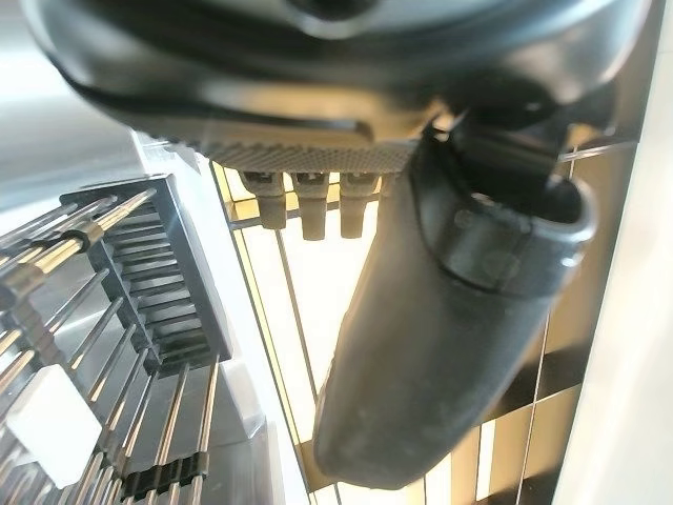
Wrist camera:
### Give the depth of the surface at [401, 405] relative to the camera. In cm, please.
6.8 cm.

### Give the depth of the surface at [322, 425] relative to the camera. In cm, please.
8.7 cm.

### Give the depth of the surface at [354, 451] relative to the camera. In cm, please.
8.0 cm.

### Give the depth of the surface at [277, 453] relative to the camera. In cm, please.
43.2 cm.

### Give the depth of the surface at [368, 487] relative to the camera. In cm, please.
8.6 cm.

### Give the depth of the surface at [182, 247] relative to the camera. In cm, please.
31.9 cm.

